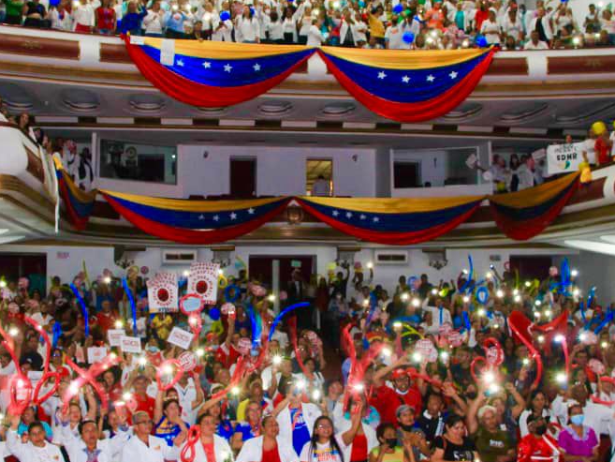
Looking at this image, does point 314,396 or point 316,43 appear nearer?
point 314,396

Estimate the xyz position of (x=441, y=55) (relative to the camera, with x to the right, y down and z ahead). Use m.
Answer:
(2.44, -3.20, 13.98)

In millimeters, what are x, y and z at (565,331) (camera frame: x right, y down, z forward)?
(3930, 1529, 11683)

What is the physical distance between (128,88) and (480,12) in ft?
26.7

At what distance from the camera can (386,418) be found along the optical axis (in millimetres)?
7801

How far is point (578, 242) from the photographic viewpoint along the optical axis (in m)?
16.9

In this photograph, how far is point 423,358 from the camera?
894 centimetres

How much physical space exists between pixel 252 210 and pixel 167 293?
16.2 feet

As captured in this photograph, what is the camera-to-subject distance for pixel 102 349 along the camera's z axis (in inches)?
306

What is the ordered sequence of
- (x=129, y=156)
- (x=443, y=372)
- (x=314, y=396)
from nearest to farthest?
(x=314, y=396), (x=443, y=372), (x=129, y=156)

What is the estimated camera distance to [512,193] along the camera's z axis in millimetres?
14991

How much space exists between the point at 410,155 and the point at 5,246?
11.0 meters

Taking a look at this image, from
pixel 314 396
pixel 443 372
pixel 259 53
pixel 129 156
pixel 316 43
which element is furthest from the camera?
pixel 129 156

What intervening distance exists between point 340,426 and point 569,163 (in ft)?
29.9

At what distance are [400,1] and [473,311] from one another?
8.23 m

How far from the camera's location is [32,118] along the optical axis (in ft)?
58.4

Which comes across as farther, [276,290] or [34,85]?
[276,290]

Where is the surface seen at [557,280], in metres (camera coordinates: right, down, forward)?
(6.09, 1.21, 18.72)

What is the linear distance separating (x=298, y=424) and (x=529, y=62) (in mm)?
12123

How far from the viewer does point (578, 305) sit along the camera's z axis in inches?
605

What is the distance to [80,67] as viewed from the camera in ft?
49.4

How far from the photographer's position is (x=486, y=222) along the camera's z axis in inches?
698

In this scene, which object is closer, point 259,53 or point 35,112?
point 259,53
